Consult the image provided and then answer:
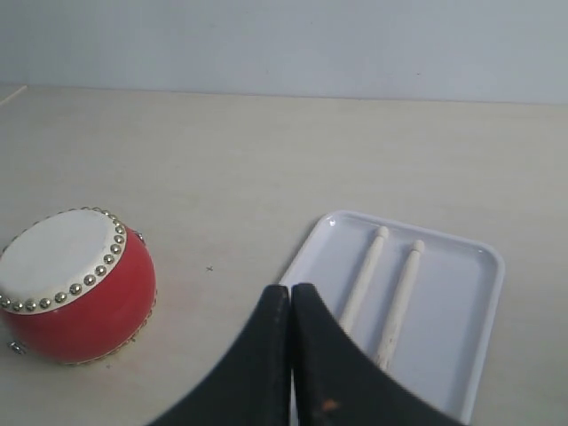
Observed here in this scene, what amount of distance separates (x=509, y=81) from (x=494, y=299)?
1.141ft

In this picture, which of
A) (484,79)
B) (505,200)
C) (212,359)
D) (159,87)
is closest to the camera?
(212,359)

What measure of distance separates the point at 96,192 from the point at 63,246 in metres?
0.244

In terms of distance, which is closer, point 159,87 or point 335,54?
point 335,54

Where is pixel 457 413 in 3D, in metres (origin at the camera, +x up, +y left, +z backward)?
(-0.166, -0.134, -0.338)

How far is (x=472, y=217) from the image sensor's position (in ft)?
1.598

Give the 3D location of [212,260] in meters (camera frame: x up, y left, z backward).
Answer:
(-0.073, 0.080, -0.502)

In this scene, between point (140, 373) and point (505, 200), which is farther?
point (505, 200)

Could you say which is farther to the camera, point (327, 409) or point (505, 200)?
point (505, 200)

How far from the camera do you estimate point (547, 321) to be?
387 mm

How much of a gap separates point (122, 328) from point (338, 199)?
28.2cm

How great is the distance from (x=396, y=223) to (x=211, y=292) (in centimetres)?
21.6

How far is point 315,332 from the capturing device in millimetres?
89

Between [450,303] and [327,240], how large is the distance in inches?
5.64

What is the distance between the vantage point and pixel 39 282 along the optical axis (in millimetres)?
378

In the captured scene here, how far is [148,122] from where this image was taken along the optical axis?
2.485 ft

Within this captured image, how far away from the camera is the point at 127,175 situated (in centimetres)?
65.3

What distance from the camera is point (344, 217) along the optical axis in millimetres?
514

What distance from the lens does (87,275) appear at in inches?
14.93

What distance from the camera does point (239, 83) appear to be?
2.493 feet

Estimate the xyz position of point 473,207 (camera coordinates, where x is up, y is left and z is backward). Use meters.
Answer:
(-0.012, -0.216, -0.498)

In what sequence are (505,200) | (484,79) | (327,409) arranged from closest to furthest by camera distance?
(327,409), (505,200), (484,79)

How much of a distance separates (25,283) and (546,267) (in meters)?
0.478
